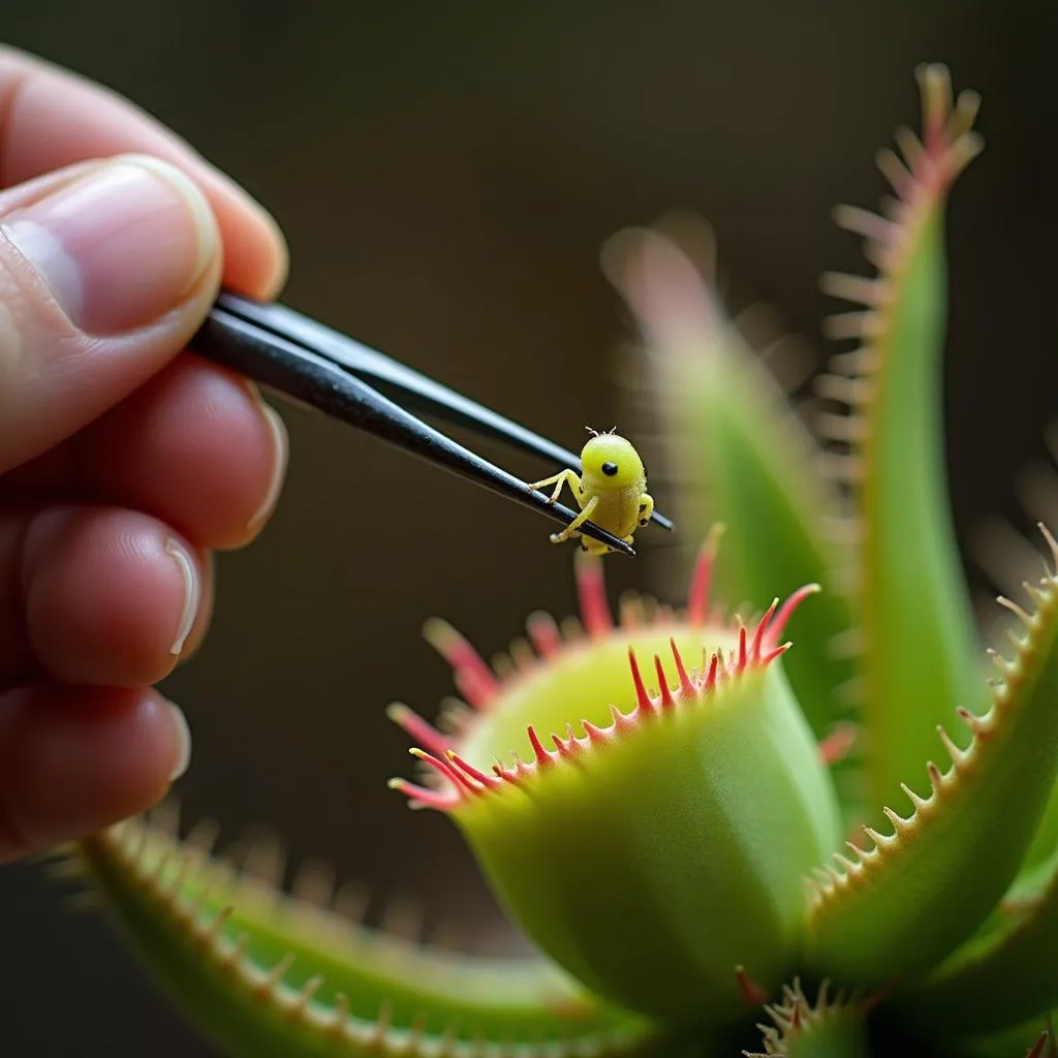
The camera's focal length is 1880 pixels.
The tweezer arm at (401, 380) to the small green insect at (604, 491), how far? 3.1 centimeters
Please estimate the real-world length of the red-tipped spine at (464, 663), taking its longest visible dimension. 1.0 centimeters
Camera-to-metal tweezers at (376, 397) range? 17.5 centimeters
